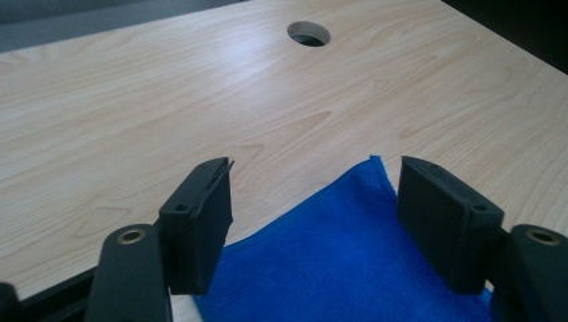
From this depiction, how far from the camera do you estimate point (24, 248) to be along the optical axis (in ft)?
0.52

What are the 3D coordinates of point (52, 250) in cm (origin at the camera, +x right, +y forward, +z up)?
(-12.7, 15.8, -4.9)

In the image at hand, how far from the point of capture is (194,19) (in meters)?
0.30

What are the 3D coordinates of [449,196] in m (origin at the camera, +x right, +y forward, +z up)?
(0.043, 0.075, -0.009)

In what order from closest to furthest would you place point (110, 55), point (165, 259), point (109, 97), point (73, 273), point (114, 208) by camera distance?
point (165, 259), point (73, 273), point (114, 208), point (109, 97), point (110, 55)

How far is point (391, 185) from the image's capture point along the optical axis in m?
0.20

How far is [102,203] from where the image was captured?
178 millimetres

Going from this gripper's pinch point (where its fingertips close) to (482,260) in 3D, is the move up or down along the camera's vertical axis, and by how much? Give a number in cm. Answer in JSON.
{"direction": "down", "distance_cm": 1.7}

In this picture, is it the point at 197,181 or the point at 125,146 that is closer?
the point at 197,181

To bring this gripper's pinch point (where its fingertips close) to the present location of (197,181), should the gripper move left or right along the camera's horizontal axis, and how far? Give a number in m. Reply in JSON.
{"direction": "left", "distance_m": 0.034}

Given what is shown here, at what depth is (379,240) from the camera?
0.19 metres

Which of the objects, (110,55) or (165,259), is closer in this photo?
(165,259)

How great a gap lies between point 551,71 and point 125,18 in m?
1.42

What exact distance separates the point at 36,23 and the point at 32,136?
4.332ft

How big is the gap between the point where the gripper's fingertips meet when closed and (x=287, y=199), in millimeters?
87

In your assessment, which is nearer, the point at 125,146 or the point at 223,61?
the point at 125,146

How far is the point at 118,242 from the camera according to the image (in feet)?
0.21

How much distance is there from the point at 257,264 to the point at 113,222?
0.09 meters

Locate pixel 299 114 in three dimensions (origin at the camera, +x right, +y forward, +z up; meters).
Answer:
(0.013, 0.247, 0.039)

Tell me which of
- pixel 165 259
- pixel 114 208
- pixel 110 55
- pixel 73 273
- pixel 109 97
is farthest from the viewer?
pixel 110 55

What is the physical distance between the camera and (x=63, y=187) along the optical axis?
18.0cm

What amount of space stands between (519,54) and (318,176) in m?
0.35

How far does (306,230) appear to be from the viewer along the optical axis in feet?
0.61

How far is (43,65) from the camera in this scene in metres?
0.24

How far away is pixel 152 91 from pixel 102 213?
109mm

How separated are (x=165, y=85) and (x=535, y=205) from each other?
1.034ft

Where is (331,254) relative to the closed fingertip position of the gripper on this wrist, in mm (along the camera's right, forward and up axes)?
(19, 65, -50)
